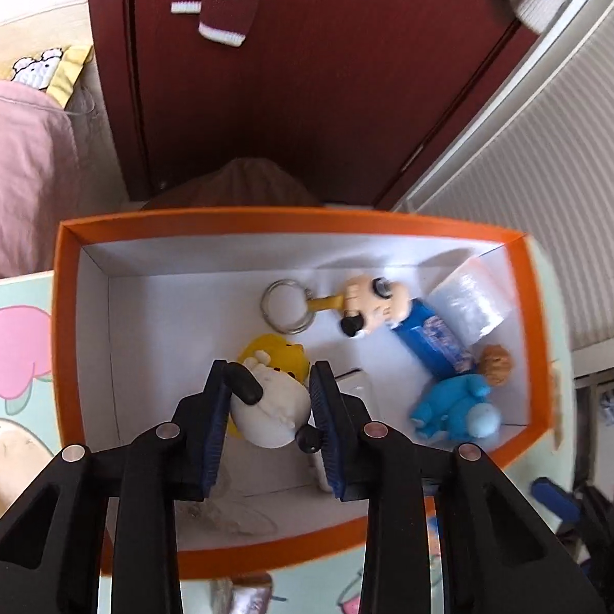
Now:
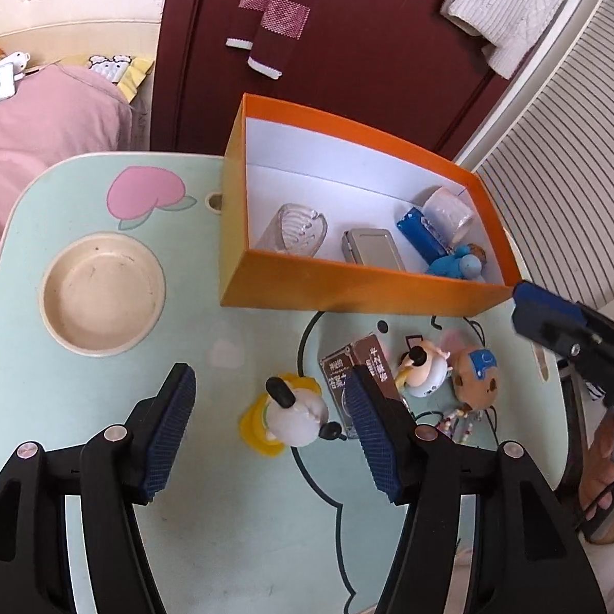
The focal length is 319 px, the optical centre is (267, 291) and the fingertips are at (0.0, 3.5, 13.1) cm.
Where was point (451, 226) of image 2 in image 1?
[471, 331]
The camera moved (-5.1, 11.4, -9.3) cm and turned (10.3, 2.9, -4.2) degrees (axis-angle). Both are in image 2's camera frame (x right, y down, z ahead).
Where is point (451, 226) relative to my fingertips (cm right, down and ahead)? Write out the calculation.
Match in image 1: (471, 331)
Lens distortion: too large to triangulate
Depth ≈ 24.4 cm
Right of the camera ≈ 16.2 cm
Down from the camera ≈ -5.7 cm
Offset = (right, down, depth) − fingertips = (16.2, -5.7, 24.4) − (0.0, 3.5, 13.1) = (16.2, -9.2, 11.3) cm
Would the fingertips close on that exact spot? no
